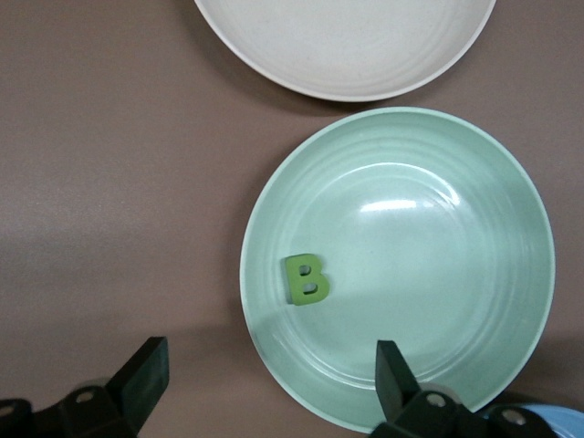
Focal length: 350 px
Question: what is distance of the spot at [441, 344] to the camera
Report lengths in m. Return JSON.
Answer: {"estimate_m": 0.234}

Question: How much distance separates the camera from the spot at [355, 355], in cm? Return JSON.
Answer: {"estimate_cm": 22.8}

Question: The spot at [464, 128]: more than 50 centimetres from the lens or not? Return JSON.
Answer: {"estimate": false}

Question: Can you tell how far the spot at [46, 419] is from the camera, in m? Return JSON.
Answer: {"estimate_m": 0.101}

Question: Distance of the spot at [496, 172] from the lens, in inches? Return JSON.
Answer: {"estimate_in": 8.7}

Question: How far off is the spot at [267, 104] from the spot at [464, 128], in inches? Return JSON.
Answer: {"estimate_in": 4.8}

